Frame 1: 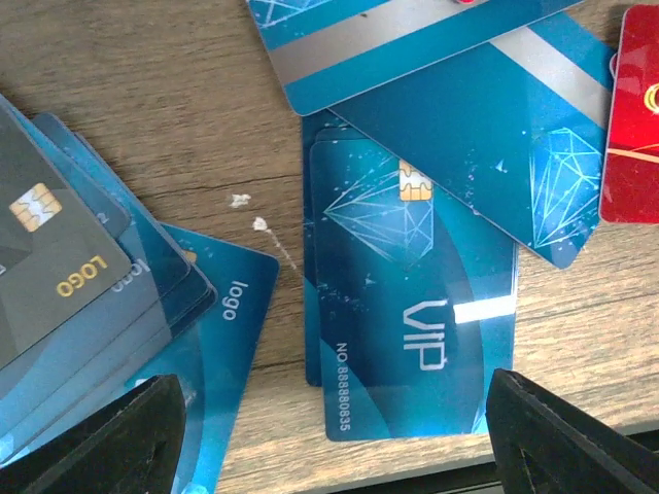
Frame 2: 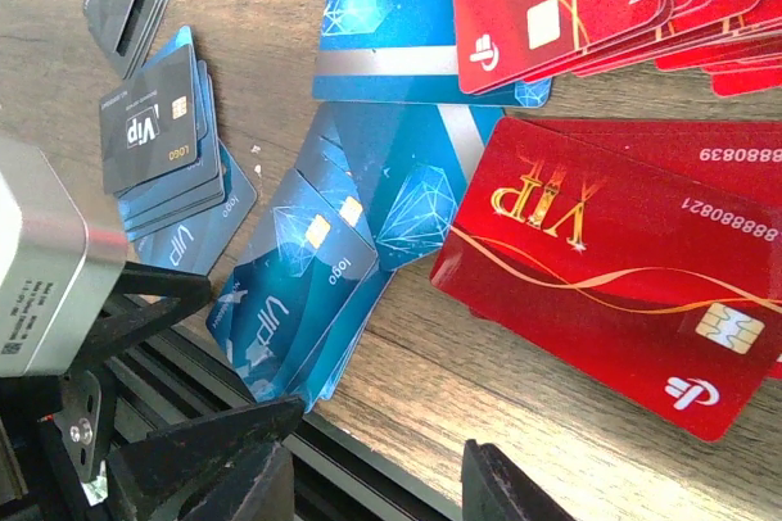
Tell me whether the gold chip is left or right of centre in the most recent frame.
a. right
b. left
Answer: a
